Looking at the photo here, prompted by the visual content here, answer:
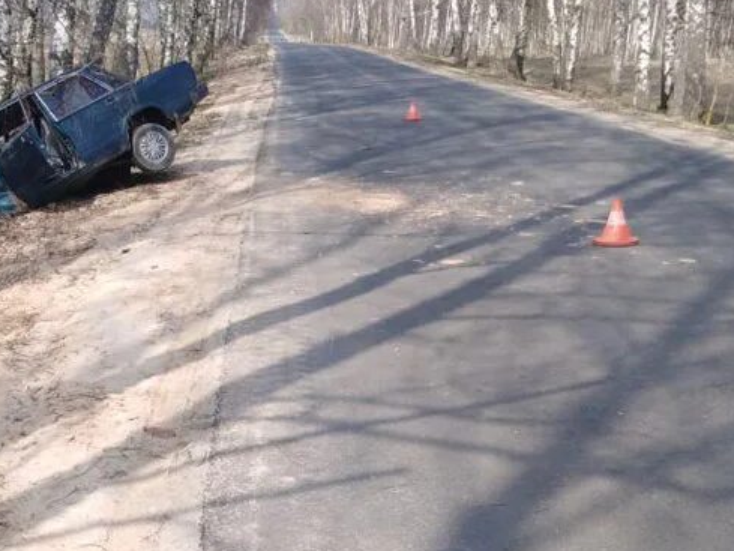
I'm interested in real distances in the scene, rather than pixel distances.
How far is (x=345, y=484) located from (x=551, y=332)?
2491 mm

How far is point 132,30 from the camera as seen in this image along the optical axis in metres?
24.4

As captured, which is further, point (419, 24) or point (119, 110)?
point (419, 24)

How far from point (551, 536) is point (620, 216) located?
5.34m

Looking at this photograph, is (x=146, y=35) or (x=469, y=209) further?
(x=146, y=35)

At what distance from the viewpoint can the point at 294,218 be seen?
10.4m

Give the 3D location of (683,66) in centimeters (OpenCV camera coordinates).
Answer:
(668, -443, 2426)

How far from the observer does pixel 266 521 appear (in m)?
4.48

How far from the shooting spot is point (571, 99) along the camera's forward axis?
87.7 feet

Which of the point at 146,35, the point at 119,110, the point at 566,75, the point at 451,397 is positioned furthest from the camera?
the point at 146,35

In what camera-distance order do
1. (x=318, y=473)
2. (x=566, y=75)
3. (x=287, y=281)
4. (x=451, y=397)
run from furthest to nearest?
(x=566, y=75), (x=287, y=281), (x=451, y=397), (x=318, y=473)

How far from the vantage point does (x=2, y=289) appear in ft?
29.0

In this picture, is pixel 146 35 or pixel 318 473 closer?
pixel 318 473

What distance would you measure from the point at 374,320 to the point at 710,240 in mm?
3664

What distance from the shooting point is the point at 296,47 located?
77903mm

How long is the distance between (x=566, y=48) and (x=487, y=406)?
29464 millimetres

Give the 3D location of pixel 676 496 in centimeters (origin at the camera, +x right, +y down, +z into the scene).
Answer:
(129, 94, 473)

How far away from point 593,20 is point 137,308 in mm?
70119

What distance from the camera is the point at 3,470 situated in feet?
16.5

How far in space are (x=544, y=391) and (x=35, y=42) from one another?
18.3 meters

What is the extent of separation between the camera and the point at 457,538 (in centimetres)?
434

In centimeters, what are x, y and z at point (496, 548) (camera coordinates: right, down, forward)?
(49, 107, 426)

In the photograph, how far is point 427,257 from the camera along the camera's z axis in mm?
8858
